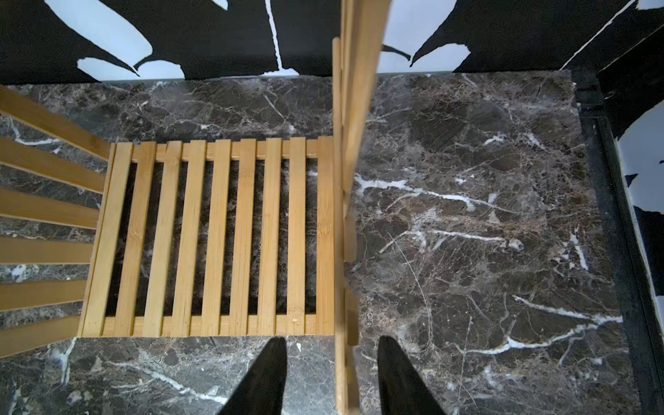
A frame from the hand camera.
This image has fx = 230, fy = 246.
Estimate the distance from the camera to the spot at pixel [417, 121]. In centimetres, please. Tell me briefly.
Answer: Somewhere near 30.7 cm.
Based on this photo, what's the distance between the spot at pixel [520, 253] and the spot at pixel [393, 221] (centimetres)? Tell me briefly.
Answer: Around 15.1 cm, point to point.
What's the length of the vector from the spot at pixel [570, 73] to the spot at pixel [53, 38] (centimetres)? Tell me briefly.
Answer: About 66.2 cm, straight-line.
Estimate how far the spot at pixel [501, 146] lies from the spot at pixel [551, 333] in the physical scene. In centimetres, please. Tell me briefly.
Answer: 21.0 cm
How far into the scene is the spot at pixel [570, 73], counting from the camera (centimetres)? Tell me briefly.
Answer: I'd estimate 31.3 cm.
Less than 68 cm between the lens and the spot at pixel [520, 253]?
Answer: yep
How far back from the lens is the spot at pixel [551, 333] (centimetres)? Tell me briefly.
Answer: Close to 25.7 cm.
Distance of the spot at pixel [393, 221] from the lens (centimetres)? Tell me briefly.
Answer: Depth: 28.4 cm.
